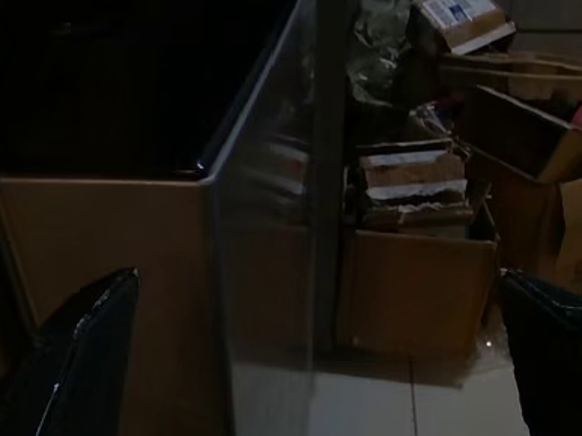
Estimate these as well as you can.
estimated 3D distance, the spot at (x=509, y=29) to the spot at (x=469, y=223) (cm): 48.3
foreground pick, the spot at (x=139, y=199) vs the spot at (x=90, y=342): spot at (x=90, y=342)
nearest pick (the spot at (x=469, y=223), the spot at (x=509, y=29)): spot at (x=469, y=223)
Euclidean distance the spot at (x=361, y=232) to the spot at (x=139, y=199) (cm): 79.9
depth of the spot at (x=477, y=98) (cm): 106.7
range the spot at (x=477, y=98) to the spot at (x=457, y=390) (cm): 49.8
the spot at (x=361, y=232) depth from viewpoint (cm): 95.6
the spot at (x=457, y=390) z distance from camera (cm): 104.2
